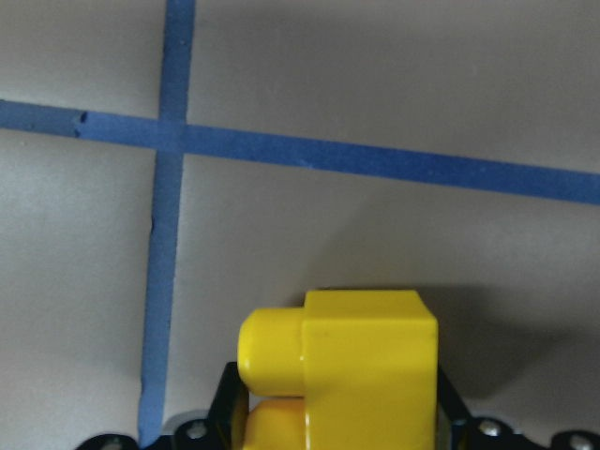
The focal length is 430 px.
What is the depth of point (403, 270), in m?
0.150
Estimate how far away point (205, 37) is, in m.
0.146
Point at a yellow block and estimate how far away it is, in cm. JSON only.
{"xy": [347, 369], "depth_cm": 11.9}
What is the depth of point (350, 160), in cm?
14.7
